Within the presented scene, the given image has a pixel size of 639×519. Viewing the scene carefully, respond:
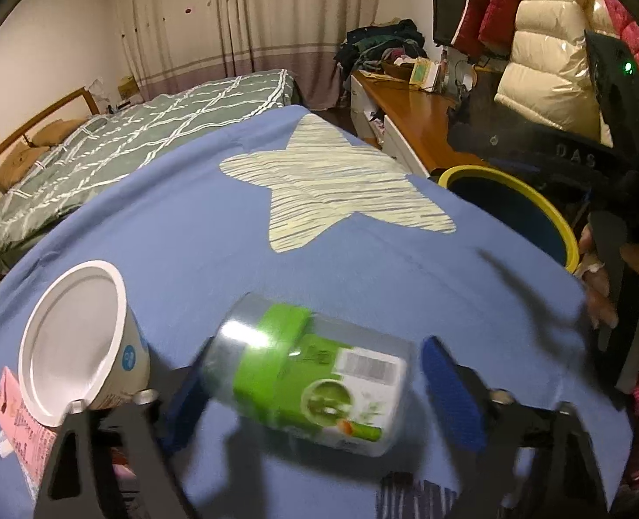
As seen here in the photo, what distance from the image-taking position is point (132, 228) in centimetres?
20.6

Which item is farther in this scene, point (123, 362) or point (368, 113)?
point (368, 113)

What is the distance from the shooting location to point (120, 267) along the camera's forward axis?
177mm

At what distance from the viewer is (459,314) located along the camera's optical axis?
14.7 cm

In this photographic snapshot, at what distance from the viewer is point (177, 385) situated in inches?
2.81

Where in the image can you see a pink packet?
(20, 419)

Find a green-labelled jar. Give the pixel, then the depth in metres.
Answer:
[312,375], 0.080 metres

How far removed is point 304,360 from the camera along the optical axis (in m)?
0.083

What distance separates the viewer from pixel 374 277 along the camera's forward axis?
0.168m

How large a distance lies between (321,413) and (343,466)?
52 mm

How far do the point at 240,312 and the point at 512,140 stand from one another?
0.161 metres

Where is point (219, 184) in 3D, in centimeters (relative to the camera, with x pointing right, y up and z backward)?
(-9.7, 7.4, -24.3)

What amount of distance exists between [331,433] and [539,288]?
0.189 m

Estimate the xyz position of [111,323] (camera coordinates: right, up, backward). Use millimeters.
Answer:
(-124, -36, -122)

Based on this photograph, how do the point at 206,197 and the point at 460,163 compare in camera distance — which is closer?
the point at 206,197

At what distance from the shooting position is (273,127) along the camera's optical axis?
0.300 meters

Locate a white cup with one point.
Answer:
(77,332)

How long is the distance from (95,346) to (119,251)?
0.312 ft

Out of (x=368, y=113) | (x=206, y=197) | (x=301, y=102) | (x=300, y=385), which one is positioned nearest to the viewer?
(x=300, y=385)

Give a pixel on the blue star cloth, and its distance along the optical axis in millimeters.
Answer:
(322, 188), 233 millimeters

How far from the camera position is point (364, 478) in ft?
0.298
